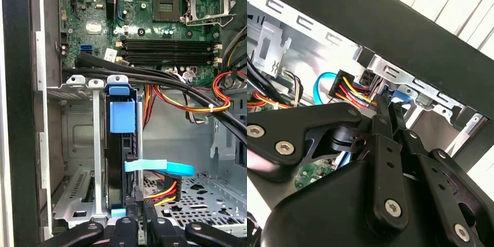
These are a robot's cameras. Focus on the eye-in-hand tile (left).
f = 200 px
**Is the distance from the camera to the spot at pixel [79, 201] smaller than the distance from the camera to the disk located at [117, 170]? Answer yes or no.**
no

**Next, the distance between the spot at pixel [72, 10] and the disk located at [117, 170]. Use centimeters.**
24.8 cm

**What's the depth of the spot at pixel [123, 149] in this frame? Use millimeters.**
178 mm

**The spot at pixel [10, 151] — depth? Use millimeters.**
150 mm

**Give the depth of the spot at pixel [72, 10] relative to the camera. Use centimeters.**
29.8 cm

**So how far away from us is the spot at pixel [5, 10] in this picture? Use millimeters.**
146 mm

